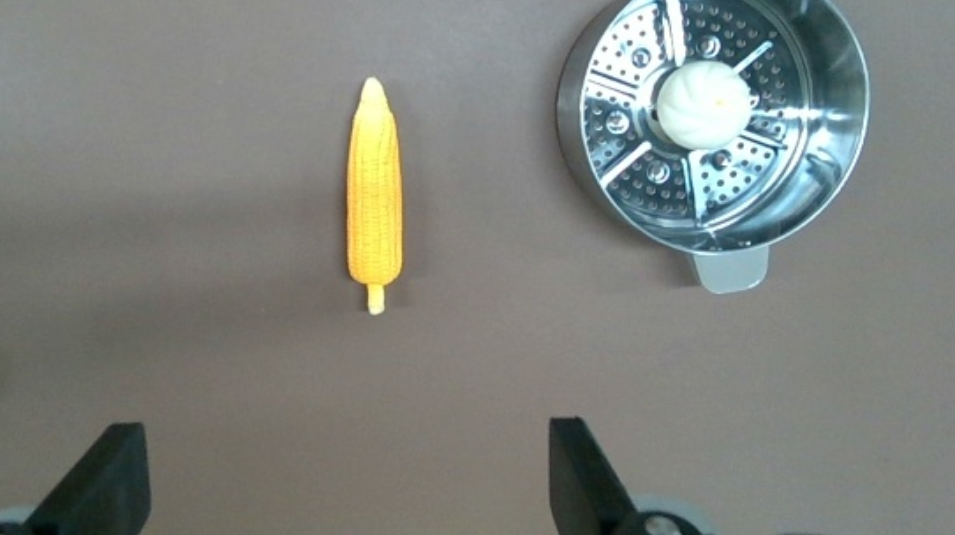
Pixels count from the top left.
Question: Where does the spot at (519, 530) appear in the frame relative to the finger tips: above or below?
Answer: The spot at (519, 530) appears below the finger tips in the frame.

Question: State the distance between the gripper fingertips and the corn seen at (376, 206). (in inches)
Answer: The fingertips are 17in from the corn seen at (376, 206).

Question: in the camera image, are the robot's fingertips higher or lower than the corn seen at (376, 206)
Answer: The robot's fingertips are lower in the camera image.

